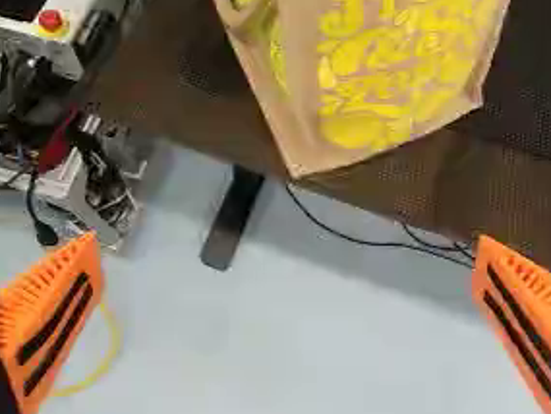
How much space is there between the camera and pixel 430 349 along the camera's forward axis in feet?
3.351

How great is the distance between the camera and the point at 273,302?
40.94 inches

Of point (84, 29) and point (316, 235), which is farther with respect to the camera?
point (316, 235)

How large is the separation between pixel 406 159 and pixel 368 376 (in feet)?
2.183

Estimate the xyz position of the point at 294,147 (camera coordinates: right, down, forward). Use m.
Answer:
(0.019, -0.057, 0.440)

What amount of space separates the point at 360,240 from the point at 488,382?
0.389 metres

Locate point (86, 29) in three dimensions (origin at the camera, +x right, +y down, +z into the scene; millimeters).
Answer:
(-281, -262, 670)

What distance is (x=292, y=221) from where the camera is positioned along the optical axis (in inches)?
43.47

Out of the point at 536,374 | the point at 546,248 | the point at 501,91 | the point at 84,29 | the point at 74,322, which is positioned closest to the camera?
the point at 536,374

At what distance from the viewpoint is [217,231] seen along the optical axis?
106.4 centimetres

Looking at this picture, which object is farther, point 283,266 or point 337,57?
point 283,266

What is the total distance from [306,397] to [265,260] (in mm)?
288

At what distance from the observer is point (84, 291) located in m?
0.170

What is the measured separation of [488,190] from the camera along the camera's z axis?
0.456 meters

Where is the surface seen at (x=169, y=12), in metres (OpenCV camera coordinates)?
(-0.122, -0.223, 0.516)

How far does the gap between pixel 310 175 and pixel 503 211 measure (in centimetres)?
19.2

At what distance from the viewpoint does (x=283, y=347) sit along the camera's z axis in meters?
1.010

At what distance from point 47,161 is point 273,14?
461mm

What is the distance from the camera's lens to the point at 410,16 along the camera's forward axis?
30.9 centimetres

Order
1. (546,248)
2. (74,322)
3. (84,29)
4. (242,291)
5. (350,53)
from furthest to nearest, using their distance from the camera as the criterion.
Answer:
(242,291) > (84,29) > (546,248) > (350,53) > (74,322)

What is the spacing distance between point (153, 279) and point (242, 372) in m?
0.271

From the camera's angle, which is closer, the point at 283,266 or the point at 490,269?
the point at 490,269

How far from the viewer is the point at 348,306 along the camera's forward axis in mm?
1044
